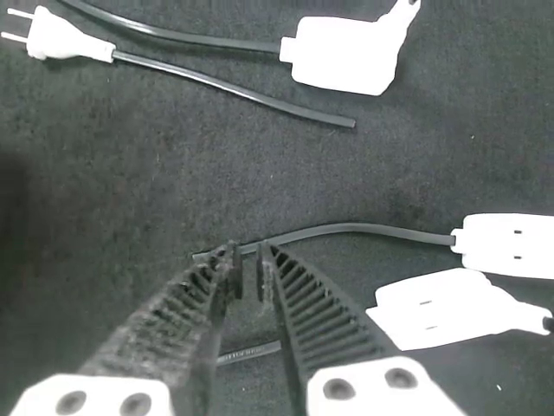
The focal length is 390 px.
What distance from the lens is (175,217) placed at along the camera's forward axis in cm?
20.1

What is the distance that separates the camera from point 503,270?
0.18m

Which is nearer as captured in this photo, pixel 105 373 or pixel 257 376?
pixel 105 373

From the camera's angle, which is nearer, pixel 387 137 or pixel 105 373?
pixel 105 373

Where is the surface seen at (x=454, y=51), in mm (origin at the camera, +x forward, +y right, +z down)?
(206, 95, -79)

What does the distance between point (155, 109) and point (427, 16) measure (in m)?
0.15

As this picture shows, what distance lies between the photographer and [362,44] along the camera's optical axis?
187 mm

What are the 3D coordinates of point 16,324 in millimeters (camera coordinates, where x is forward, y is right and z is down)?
(198, -128, 61)

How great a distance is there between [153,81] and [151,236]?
81 millimetres

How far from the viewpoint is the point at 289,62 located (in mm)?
207

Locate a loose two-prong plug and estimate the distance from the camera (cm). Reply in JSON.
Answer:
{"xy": [56, 42], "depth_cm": 19.9}

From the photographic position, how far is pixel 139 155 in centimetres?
20.4

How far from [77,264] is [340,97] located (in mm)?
159

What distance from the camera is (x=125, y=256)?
20.0 cm

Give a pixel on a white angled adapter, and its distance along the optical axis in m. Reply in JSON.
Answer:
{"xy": [343, 56], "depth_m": 0.191}

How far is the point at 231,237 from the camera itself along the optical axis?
19.9 centimetres

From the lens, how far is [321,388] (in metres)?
0.08

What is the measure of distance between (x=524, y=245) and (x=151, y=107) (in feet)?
0.63

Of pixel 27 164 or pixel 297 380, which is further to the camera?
pixel 27 164
